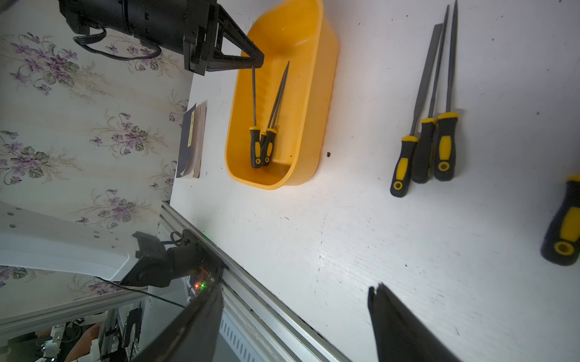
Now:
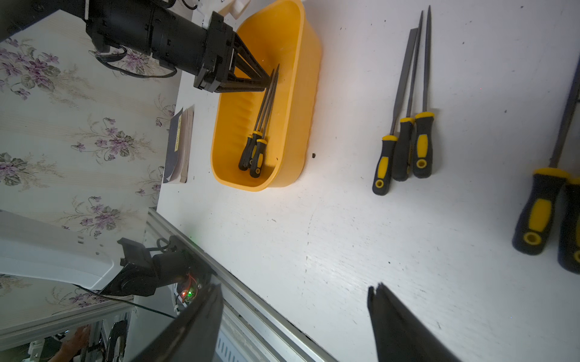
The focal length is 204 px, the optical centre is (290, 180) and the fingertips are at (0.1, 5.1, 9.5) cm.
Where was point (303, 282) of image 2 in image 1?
[316, 281]
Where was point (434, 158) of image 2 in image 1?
[457, 161]
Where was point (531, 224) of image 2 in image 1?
[563, 233]
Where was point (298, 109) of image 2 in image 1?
[314, 107]
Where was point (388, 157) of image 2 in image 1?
[407, 158]
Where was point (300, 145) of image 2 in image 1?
[315, 143]
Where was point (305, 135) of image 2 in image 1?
[320, 134]
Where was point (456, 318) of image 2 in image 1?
[476, 325]
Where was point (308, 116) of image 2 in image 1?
[324, 114]
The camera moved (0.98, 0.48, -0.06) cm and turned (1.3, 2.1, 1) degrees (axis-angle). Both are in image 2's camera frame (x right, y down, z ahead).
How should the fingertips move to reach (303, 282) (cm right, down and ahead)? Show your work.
In image 1: (316, 281)
Lens distortion: small
With the camera's turn undone = (316, 281) rotated by (-1.3, -2.1, -1) degrees = (310, 286)
Shift in x = 310 - 303 = 7 px, too small to triangulate
Estimated depth: about 27.6 cm
Right of the camera: about 1.8 cm
Down from the camera: about 13.0 cm
From the fingertips = (right, down, depth) - fingertips = (1.8, 13.0, 27.6) - (0.1, 5.1, 9.5) = (1.7, 7.9, 18.1) cm
Between the fingers? no
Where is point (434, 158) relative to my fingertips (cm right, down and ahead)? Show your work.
In image 1: (457, 161)
Lens distortion: small
With the camera's turn undone = (457, 161) rotated by (-1.3, -2.1, -1) degrees = (444, 163)
Shift in x = 444 - 434 = 10 px
Pixels from centre = 444 - 290 = 154 px
Depth = (focal length * move right - pixels from centre * move ahead) / shift = (204 * 0.98 - 154 * (-0.06)) / 10 = (199.92 - (-9.24)) / 10 = 209.16 / 10 = 20.9 cm
Right of the camera: about 14.9 cm
Down from the camera: about -2.0 cm
From the fingertips = (right, down, depth) - fingertips = (14.9, -2.0, 20.9) - (0.1, 5.1, 9.5) = (14.8, -7.1, 11.4) cm
Between the fingers? no
